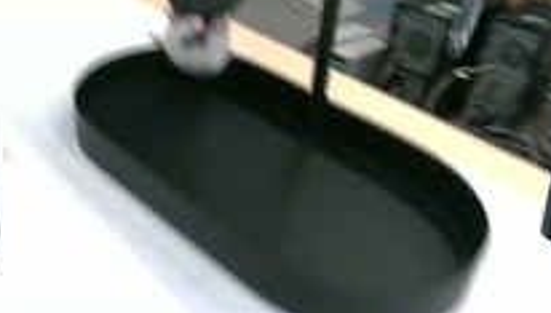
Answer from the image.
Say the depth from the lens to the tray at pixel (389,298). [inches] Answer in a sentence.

Relative to the camera, the tray at pixel (389,298) sits at a depth of 11.3 in.

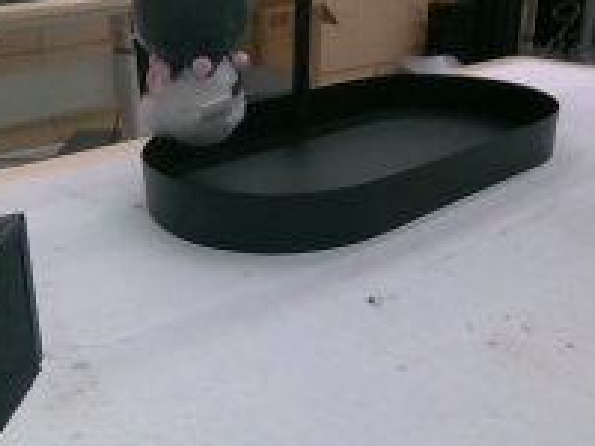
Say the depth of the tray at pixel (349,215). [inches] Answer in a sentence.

Relative to the camera, the tray at pixel (349,215) sits at a depth of 11.9 in.

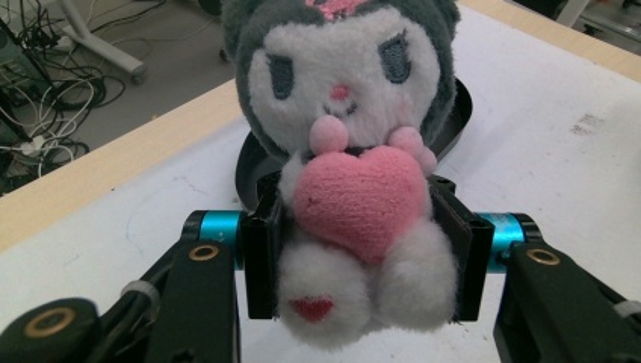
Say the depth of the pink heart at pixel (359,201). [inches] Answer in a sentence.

Relative to the camera, the pink heart at pixel (359,201) sits at a depth of 2.3 in.

